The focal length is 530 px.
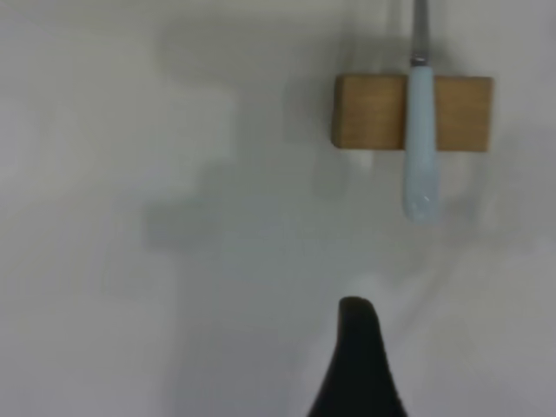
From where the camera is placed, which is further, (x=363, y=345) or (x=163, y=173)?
(x=163, y=173)

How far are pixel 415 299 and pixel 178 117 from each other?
0.152 meters

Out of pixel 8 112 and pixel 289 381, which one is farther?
pixel 289 381

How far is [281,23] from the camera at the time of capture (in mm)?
252

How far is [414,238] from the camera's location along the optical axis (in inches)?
10.72

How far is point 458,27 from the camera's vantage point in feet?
0.832

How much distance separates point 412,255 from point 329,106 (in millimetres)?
87

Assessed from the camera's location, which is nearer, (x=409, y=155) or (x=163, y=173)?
(x=409, y=155)

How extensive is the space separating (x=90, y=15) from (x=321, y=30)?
108 mm

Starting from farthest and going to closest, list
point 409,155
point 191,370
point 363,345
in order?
point 191,370, point 409,155, point 363,345

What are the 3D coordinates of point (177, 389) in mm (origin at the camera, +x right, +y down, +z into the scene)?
(-56, 93, 285)

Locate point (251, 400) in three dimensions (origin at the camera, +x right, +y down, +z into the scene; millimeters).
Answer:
(-17, 100, 287)

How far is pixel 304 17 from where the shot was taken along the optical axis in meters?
0.252

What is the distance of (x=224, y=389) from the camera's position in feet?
0.936

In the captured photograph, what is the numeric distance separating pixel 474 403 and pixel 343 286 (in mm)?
98

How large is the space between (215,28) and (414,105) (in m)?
0.103

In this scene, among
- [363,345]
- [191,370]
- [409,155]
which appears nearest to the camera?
[363,345]

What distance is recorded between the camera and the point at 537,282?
0.278m

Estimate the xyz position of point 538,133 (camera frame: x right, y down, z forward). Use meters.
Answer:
(0.125, -0.040, 0.264)

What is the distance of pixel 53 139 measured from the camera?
259mm

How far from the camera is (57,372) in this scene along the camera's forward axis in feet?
0.923

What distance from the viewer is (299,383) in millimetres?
286

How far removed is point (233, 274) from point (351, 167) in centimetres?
8.2
